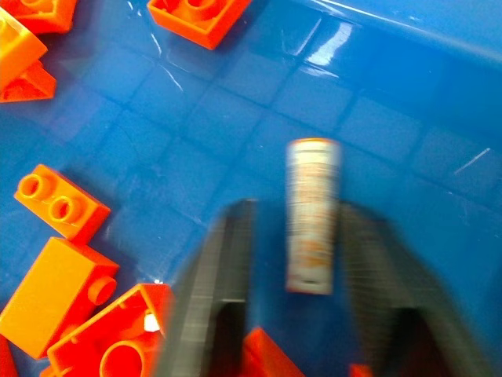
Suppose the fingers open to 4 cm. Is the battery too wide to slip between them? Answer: No.
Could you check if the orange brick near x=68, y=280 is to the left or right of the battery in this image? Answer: Left.
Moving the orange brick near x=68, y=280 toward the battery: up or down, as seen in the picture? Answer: Up.
